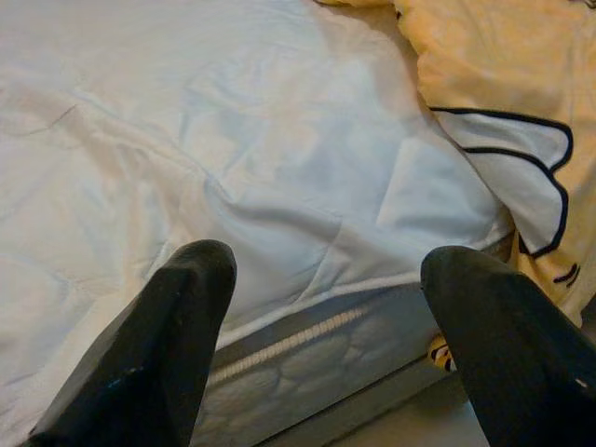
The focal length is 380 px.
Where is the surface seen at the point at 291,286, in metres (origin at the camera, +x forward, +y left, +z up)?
(0.279, 0.009, -0.045)

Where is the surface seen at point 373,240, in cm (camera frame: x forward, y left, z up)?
(28.9, -5.4, -1.2)

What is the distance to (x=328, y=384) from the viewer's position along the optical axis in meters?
0.401

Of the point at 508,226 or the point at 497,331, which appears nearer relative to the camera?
the point at 497,331

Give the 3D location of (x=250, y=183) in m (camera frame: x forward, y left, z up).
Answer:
(0.288, 0.040, 0.031)

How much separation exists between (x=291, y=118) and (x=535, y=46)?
0.247m

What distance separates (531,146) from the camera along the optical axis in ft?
1.031

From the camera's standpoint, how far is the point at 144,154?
0.307 metres

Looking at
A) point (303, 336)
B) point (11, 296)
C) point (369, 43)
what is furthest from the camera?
point (369, 43)

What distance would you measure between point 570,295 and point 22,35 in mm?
656

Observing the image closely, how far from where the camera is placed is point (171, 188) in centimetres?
28.5

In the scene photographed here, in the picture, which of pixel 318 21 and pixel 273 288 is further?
pixel 318 21

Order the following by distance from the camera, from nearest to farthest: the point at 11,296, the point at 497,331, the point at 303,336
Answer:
the point at 497,331, the point at 11,296, the point at 303,336

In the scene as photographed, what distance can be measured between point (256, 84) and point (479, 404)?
0.349m

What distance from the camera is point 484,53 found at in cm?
33.3

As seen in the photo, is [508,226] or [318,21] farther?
[318,21]

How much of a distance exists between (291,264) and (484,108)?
205 millimetres

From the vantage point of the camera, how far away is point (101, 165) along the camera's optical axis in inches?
11.87

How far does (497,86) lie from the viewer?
0.315 meters

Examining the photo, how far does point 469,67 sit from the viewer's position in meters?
0.313

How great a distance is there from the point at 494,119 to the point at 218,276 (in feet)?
0.994

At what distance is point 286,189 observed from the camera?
287 mm

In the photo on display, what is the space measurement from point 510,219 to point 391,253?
13.1 centimetres
